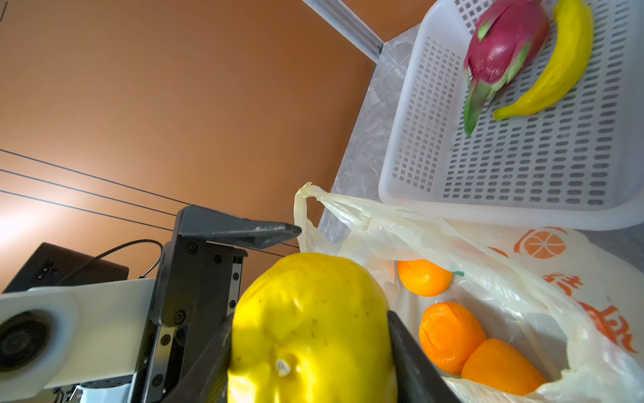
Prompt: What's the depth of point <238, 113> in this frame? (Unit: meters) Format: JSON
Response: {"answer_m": 0.598}

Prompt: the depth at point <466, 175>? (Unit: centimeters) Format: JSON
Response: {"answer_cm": 35.5}

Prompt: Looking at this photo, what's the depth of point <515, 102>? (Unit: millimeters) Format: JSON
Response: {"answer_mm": 328}

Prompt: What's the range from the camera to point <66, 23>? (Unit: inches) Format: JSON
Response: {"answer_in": 17.5}

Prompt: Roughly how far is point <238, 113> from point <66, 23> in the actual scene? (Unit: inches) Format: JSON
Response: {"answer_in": 13.7}

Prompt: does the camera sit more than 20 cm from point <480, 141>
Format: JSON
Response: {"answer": true}

